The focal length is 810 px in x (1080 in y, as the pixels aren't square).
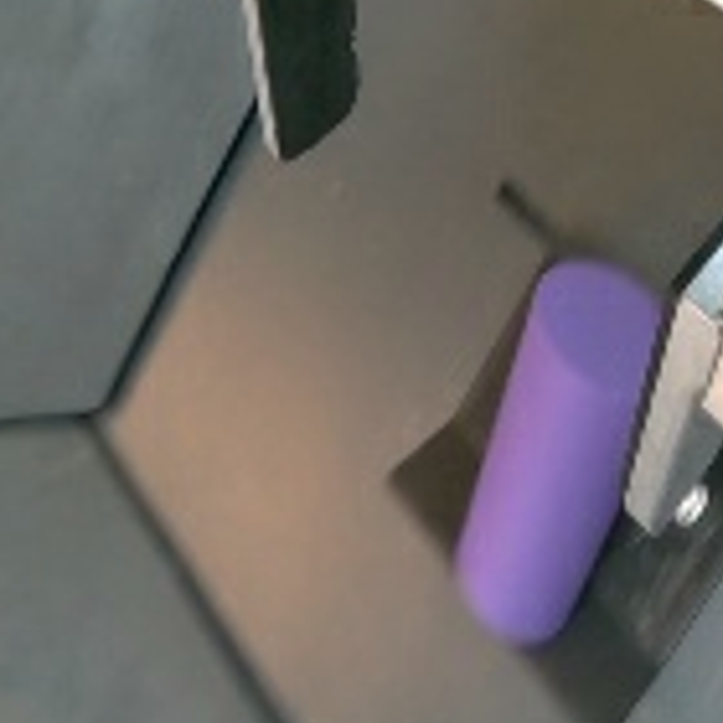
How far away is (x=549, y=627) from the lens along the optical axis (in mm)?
295

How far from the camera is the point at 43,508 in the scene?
448 mm

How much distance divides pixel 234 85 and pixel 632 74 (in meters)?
0.200

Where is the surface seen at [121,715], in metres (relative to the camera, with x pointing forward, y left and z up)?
(0.392, 0.115, -0.129)

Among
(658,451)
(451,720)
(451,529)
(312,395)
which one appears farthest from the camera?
(312,395)

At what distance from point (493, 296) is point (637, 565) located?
0.359 ft

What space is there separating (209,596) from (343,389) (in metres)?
0.113

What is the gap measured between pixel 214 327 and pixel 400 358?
11.3 cm

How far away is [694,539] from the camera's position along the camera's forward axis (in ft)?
0.993

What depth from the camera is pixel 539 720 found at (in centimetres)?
33.4

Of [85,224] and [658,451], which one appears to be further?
[85,224]

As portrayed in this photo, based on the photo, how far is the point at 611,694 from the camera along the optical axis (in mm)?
296

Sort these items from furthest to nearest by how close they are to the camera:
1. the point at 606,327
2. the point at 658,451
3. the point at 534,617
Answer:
the point at 534,617 > the point at 606,327 > the point at 658,451

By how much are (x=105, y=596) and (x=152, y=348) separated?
0.105m

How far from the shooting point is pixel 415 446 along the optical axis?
0.375 m

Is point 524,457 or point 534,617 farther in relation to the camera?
point 534,617

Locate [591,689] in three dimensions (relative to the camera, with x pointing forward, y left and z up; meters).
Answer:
(0.296, -0.088, -0.094)

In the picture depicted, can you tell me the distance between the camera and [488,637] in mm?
349

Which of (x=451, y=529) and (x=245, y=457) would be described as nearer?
(x=451, y=529)

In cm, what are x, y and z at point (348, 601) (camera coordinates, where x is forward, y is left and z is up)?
(38.6, 0.6, -8.7)

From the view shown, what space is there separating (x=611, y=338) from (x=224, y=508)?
242mm

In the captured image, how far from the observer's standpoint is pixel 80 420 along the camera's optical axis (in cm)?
48.6

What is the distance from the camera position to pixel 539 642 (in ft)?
0.997
